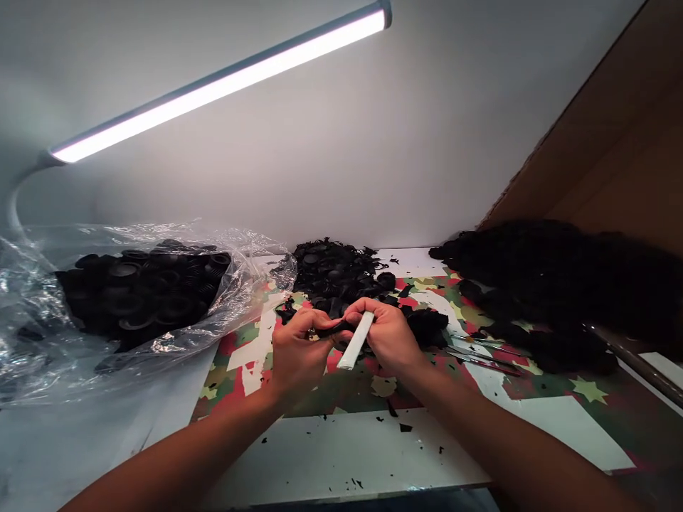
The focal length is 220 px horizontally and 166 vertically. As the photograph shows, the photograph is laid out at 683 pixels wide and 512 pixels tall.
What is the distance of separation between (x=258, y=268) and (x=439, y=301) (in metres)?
0.373

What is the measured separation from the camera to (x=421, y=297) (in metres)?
0.462

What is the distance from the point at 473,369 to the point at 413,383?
0.162m

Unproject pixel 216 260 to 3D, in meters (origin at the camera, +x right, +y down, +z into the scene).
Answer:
(-0.231, 0.012, 0.402)

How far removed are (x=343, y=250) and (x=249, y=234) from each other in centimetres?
21.6

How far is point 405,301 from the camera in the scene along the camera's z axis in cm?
45.5

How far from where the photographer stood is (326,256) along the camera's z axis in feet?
1.653

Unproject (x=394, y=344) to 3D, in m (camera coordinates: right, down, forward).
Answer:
(0.058, 0.130, 0.250)

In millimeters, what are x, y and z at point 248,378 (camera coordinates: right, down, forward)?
(-136, 237, 326)

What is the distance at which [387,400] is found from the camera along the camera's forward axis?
30.7cm

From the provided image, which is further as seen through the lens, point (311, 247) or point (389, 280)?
point (311, 247)

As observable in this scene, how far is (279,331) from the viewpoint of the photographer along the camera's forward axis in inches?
10.09

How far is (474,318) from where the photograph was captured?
1.375ft

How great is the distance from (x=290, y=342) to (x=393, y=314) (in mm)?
128

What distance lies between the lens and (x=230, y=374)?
33.0 centimetres

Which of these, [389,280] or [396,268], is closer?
[389,280]

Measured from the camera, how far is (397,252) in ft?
1.940

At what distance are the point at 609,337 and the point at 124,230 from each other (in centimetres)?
83.0

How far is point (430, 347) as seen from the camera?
0.359 meters

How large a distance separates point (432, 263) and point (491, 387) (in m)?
0.317
